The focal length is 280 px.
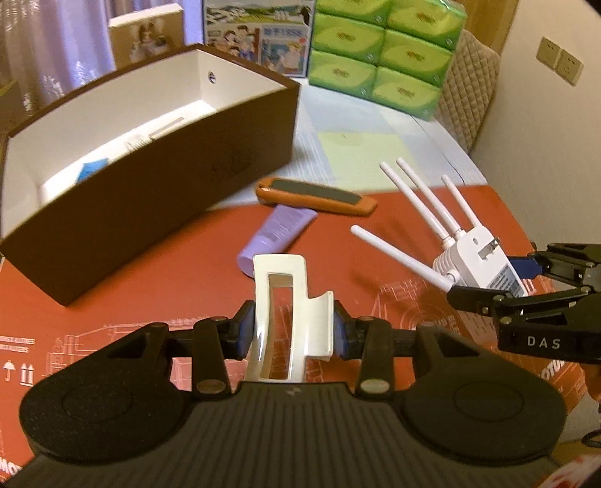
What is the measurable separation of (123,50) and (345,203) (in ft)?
1.460

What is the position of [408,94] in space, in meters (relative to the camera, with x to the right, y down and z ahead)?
(0.223, -0.278, 0.460)

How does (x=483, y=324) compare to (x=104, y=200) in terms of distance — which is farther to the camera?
(x=104, y=200)

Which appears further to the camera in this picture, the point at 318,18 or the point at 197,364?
the point at 318,18

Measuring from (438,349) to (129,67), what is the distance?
47.4 centimetres

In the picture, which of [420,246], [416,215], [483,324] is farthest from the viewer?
[416,215]

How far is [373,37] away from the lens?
39.4 cm

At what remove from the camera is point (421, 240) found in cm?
31.5

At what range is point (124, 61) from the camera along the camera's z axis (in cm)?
34.6

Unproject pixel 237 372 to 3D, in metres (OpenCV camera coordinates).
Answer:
(-0.047, 0.111, 0.209)

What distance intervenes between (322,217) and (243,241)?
0.309 feet

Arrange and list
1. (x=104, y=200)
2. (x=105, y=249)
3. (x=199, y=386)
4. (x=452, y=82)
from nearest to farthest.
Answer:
(x=199, y=386) → (x=104, y=200) → (x=105, y=249) → (x=452, y=82)

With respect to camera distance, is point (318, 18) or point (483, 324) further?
point (318, 18)

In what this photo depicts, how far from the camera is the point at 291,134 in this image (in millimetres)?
326

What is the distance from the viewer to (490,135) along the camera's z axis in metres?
0.772

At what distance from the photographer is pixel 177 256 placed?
0.901 ft

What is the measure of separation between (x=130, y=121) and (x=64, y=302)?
306 millimetres

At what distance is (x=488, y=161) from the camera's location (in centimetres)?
81.4

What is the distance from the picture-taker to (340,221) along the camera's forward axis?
0.321 meters

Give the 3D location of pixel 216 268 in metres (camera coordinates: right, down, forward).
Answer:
(-0.077, 0.031, 0.271)

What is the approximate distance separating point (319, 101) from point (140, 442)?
54.4 cm

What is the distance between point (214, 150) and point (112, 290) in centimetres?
17.8

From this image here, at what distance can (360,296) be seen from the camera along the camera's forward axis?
266 millimetres
